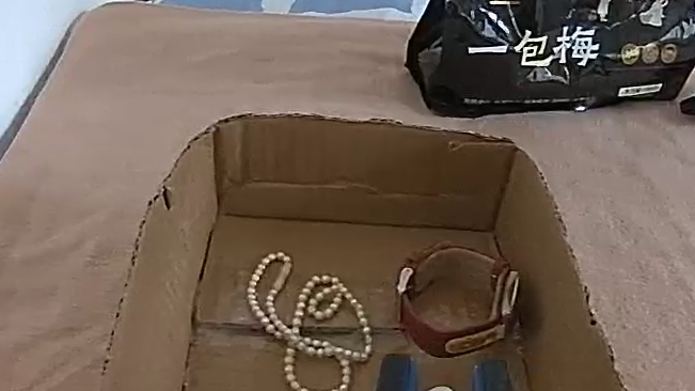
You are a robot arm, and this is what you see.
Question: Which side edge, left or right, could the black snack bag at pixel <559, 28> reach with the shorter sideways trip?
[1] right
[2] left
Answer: [1]

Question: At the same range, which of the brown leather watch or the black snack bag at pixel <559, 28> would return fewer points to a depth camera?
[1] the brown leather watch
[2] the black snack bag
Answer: [1]

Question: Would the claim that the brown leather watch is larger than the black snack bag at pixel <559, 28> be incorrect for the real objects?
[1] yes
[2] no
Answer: [1]

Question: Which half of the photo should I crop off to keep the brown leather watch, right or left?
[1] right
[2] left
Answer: [2]

